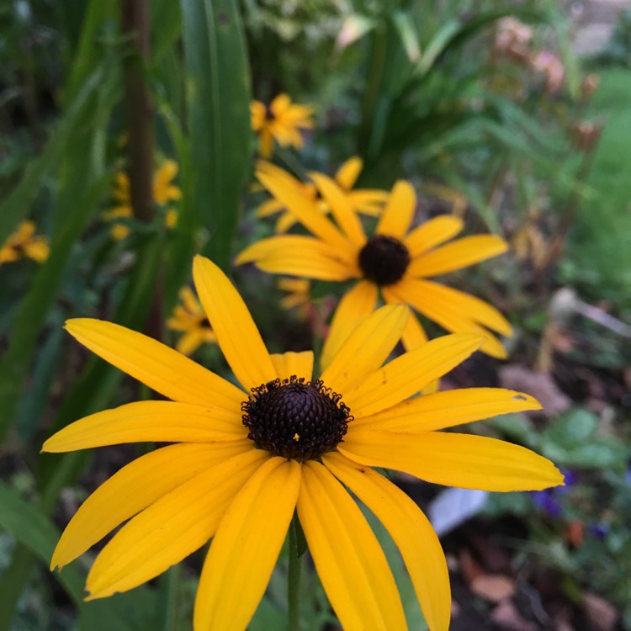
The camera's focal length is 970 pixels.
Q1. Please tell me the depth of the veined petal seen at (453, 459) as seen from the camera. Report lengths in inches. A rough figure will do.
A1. 6 in.

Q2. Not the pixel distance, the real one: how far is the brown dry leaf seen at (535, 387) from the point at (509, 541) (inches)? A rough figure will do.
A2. 4 in.

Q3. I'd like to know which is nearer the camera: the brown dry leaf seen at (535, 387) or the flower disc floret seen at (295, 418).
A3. The flower disc floret.

